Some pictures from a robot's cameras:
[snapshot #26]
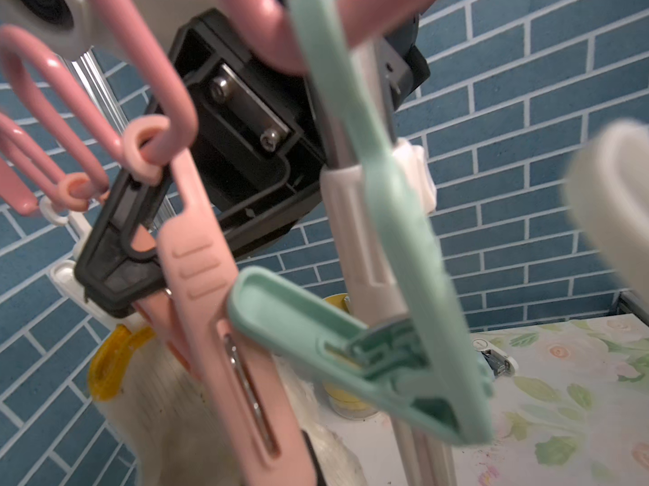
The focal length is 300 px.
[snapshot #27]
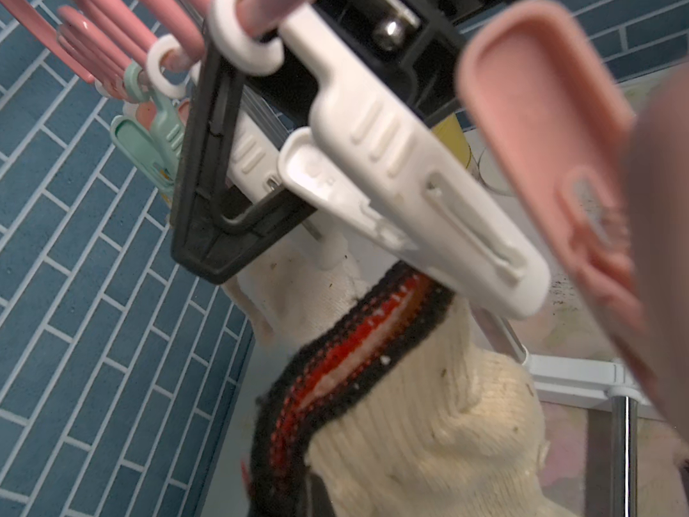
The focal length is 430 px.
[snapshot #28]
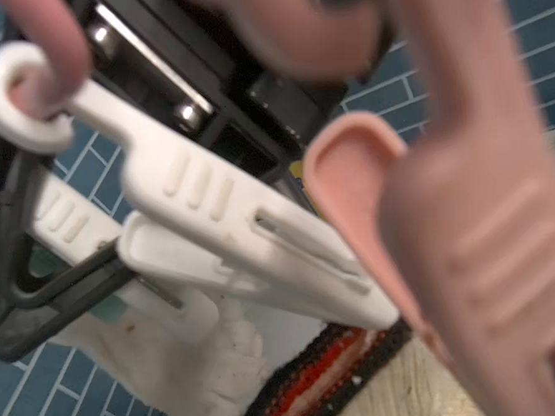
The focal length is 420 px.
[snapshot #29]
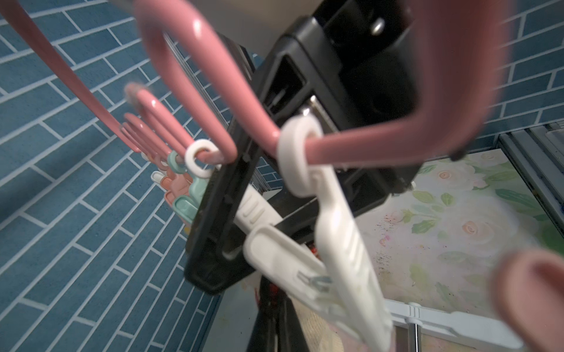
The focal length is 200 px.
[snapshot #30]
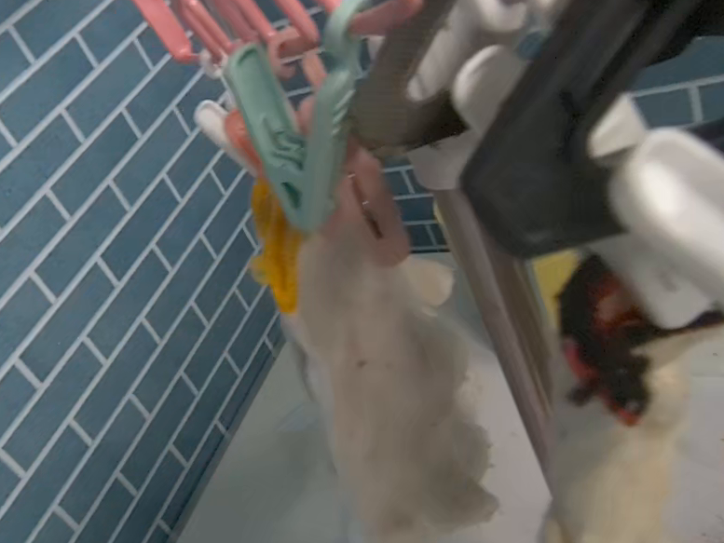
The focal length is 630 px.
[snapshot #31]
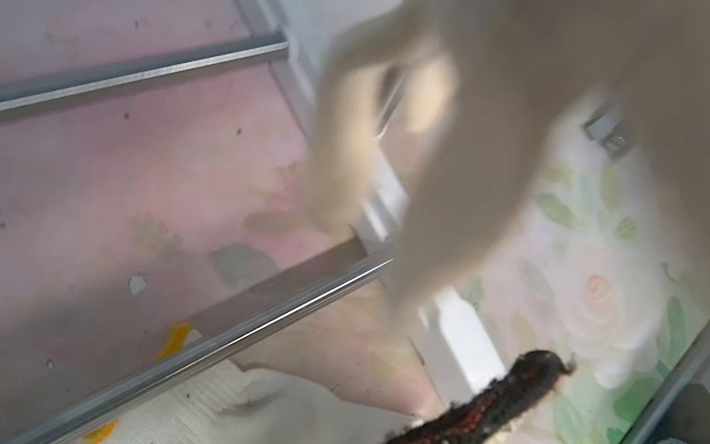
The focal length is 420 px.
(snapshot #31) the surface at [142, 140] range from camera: 29 centimeters
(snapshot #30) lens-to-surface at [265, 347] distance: 81 centimeters
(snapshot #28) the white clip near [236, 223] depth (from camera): 8 centimeters
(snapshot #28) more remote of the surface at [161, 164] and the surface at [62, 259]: the surface at [62, 259]
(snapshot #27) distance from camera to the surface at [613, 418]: 39 centimeters
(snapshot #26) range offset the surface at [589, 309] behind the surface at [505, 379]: 11 centimeters
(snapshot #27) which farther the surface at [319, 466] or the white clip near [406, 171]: the surface at [319, 466]
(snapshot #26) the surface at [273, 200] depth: 10 centimeters
